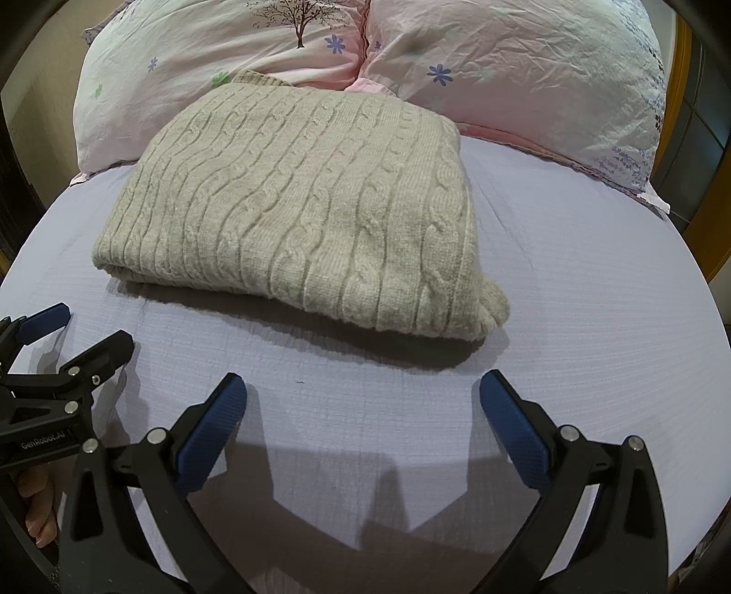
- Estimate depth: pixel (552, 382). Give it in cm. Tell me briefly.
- Roughly 13.5cm.
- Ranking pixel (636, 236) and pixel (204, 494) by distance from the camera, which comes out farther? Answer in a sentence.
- Pixel (636, 236) is farther.
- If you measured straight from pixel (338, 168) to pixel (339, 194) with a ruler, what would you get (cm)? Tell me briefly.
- Close to 1.0cm.
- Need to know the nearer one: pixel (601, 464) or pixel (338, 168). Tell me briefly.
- Pixel (601, 464), by the look of it.
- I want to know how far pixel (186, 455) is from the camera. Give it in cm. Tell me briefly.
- Close to 6.3cm.
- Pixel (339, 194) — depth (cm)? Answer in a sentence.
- Its depth is about 11.8cm.
